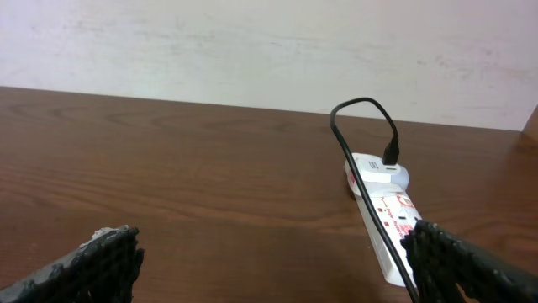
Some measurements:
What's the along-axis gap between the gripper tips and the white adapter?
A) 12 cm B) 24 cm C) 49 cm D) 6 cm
B) 24 cm
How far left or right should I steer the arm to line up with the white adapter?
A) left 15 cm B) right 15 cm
B) right 15 cm
